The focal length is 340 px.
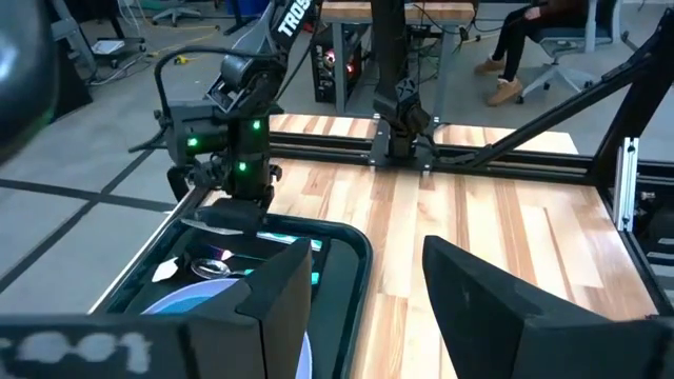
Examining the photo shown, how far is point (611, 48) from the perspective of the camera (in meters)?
3.234

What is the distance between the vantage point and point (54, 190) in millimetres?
2095

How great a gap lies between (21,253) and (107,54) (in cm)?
264.5

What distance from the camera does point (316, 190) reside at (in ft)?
2.174

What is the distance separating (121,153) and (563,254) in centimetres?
264.7

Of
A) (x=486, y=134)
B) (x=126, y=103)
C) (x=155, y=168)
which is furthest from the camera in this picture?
(x=126, y=103)

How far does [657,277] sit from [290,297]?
2.029 ft

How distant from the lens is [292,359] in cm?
8.0

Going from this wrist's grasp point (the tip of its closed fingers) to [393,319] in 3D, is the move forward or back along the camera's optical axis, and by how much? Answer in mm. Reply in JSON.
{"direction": "forward", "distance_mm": 345}

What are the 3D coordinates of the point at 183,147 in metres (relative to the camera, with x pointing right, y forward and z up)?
(-0.193, 0.422, 0.056)

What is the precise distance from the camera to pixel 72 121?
2.748 m

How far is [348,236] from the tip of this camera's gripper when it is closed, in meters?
0.447

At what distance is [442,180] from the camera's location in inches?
26.11

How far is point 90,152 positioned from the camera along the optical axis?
239.7cm

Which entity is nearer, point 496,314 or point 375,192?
point 496,314

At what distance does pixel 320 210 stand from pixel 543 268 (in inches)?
14.37

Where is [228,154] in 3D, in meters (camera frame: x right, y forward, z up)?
(-0.154, 0.473, 0.054)

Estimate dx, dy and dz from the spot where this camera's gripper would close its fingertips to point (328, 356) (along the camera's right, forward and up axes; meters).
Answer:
(-0.024, 0.311, -0.183)

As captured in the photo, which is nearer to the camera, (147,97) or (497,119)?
(497,119)

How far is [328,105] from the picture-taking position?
2.635m

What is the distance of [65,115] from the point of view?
2840 millimetres

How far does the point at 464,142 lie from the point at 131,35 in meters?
4.840

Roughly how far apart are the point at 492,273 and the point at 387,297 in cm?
42.2

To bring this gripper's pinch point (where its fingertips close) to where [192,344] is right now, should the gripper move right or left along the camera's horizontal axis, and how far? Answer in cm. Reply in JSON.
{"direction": "left", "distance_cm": 2.6}

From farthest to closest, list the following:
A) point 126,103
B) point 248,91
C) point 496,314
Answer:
1. point 126,103
2. point 248,91
3. point 496,314

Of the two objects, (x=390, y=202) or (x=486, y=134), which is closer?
(x=390, y=202)

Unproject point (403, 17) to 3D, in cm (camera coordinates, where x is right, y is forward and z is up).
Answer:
(9.7, 50.8, 26.3)
